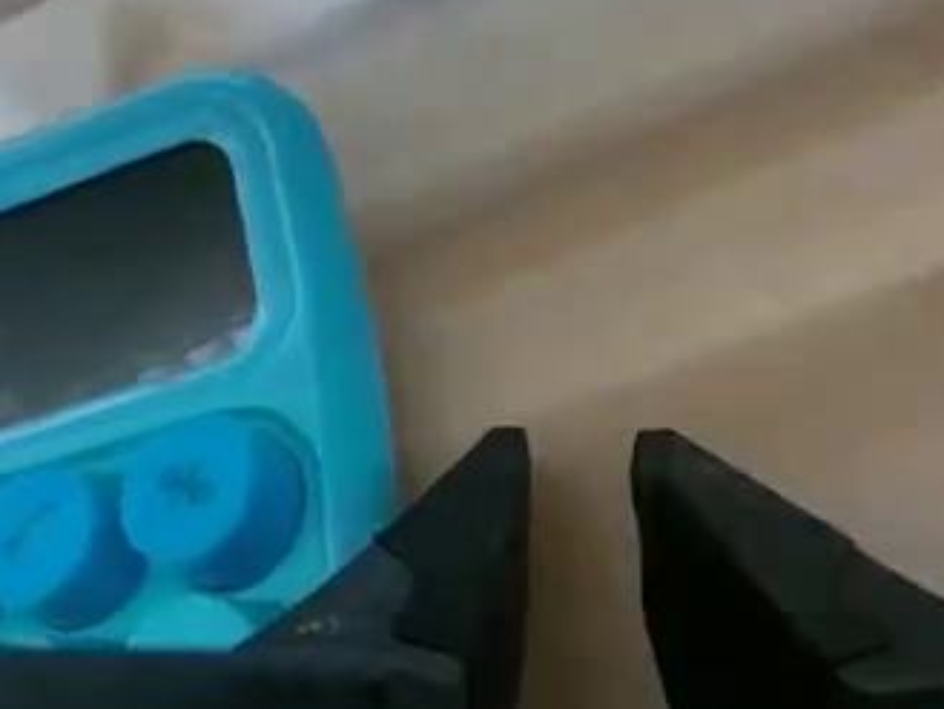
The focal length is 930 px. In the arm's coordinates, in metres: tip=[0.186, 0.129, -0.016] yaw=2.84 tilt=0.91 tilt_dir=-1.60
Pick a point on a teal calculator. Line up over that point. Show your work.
Teal calculator: at (4, 475)
Spot straight below the gripper: (558, 478)
Error right in the picture ~ -0.059 m
Error up in the picture ~ -0.002 m
Picture right, in the arm's axes = (cos(yaw), sin(yaw)) = (cos(2.84), sin(2.84)) = (-0.955, 0.297)
Picture up, in the arm's axes = (-sin(yaw), cos(yaw)) = (-0.297, -0.955)
Move = error right * picture right + error up * picture up = -0.059 * (-0.955, 0.297) + (-0.002) * (-0.297, -0.955) = (0.057, -0.016) m
Goal = tip + move = (0.186, 0.129) + (0.057, -0.016) = (0.243, 0.113) m
Length of the move = sqrt(0.057**2 + (-0.016)**2) = 0.059 m
Lined up before the move (within 0.02 m)? 0.059 >= 0.02, so no
